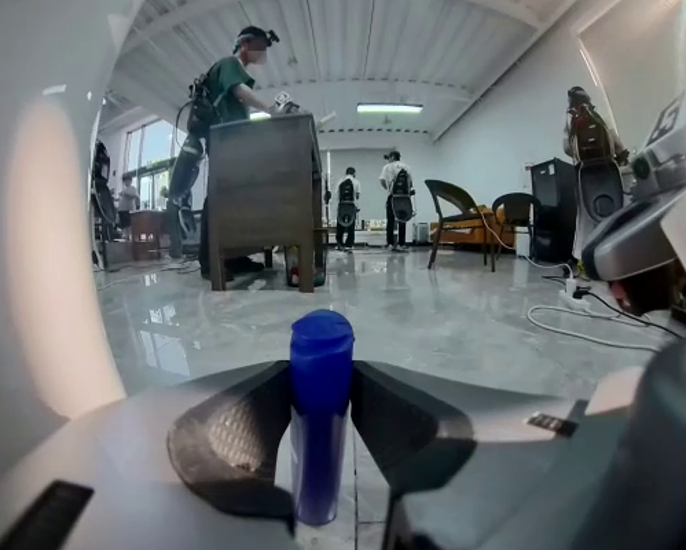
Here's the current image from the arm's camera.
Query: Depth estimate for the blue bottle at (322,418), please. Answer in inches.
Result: 3.9 in
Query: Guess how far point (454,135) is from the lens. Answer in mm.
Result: 3822 mm
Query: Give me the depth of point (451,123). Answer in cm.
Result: 365.9 cm
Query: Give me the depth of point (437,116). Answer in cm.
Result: 376.4 cm
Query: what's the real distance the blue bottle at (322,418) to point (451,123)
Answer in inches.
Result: 215.1 in
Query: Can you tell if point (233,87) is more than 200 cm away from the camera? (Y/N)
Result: N
